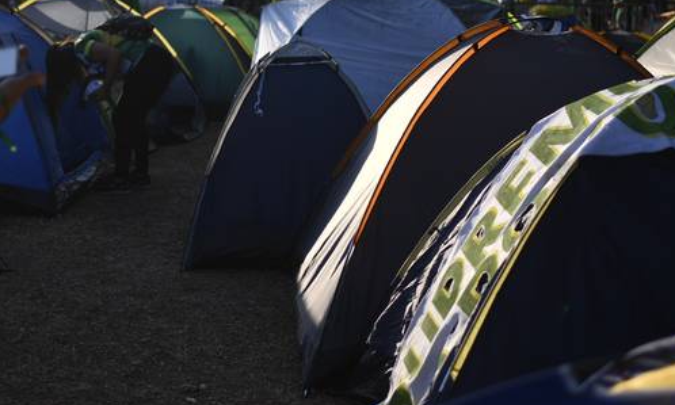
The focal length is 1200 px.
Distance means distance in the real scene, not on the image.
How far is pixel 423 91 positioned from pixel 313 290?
1153 millimetres

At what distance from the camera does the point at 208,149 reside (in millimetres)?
12611

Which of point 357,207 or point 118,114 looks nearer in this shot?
point 357,207

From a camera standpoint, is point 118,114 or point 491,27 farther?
point 118,114

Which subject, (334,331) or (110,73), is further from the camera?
(110,73)

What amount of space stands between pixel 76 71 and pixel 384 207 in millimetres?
3292

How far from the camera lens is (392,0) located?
32.4 feet

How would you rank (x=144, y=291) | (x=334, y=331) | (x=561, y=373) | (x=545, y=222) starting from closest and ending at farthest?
1. (x=561, y=373)
2. (x=545, y=222)
3. (x=334, y=331)
4. (x=144, y=291)

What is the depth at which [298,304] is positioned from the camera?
248 inches

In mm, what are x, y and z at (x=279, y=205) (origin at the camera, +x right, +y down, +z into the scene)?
(-372, 16, 7764)

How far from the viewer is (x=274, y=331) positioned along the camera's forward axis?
6.47m

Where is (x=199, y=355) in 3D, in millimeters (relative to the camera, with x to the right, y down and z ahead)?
(-688, 763, 6052)

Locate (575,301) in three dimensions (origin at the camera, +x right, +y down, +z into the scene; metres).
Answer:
(0.81, 0.34, 4.17)

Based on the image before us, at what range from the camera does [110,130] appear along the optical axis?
439 inches

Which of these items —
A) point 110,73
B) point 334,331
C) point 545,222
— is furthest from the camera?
point 110,73

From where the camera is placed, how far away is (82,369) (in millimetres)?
5811

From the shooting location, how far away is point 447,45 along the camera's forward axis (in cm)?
639

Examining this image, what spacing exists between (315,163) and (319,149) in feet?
0.30

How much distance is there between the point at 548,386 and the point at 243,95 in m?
5.94

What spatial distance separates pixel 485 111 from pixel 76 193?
4626 millimetres

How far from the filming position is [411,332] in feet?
15.5

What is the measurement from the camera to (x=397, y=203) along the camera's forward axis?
18.9 ft

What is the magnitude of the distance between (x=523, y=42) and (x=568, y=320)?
232cm
